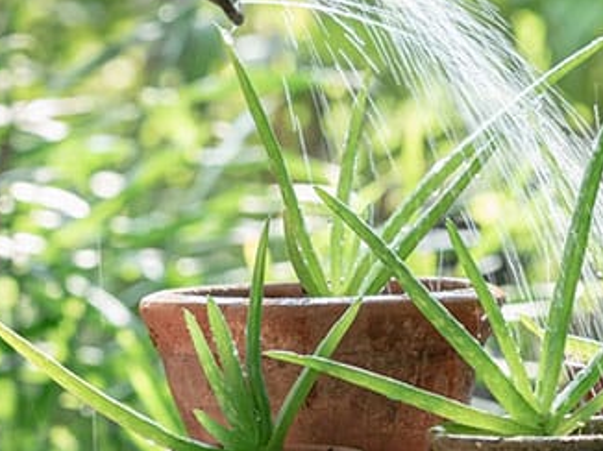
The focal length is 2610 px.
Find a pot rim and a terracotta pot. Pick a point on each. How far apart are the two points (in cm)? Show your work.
Pot rim: at (296, 292), depth ≈ 148.8 cm
Terracotta pot: at (341, 402), depth ≈ 137.4 cm
Offset in the image plane ≈ 6.1 cm
Depth offset = 148.8 − 137.4 = 11.4 cm
Straight-line distance = √(offset in the image plane² + depth offset²) = √(6.1² + 11.4²) = 12.9 cm
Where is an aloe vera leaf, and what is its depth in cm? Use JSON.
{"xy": [578, 246], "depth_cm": 129.3}
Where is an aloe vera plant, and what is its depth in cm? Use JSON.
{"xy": [513, 376], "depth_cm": 130.1}
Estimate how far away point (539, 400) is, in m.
1.290
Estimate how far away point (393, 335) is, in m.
1.379
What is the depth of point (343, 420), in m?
1.375
